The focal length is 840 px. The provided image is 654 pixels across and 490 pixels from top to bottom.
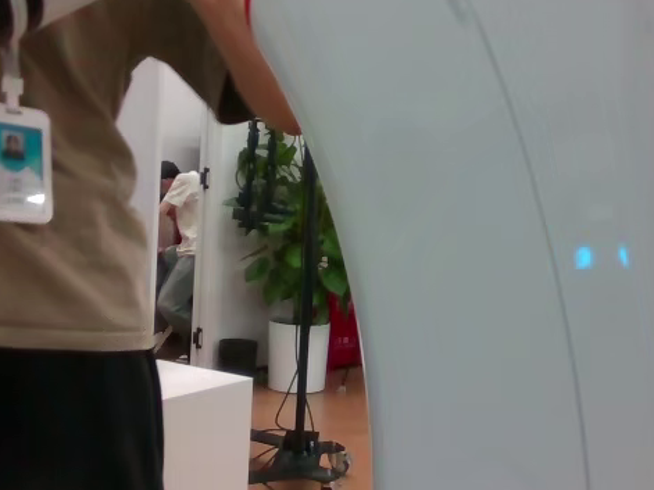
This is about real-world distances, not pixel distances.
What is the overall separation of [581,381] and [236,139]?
13.491 ft

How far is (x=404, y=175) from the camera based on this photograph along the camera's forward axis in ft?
0.84

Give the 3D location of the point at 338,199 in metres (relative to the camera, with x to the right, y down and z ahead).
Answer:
(0.004, -0.015, 0.284)

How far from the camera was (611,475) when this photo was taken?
20.9 centimetres

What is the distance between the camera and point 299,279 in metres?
4.20

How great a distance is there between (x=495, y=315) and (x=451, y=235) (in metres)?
0.03

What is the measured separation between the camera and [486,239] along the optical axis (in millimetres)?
235

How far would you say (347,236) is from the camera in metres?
0.28

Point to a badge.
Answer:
[14,161]

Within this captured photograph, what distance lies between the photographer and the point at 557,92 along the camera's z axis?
0.21 metres

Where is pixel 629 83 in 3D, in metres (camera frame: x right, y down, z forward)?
(0.072, -0.038, 0.200)

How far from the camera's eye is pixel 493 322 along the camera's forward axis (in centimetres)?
23.4

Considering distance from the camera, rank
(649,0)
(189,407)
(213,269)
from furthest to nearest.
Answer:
1. (213,269)
2. (189,407)
3. (649,0)

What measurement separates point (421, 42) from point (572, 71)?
5.1cm

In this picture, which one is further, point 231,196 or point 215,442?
point 231,196

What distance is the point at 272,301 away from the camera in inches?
169.48

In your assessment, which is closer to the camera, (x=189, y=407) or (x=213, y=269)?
(x=189, y=407)

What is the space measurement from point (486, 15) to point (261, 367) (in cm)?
417.4
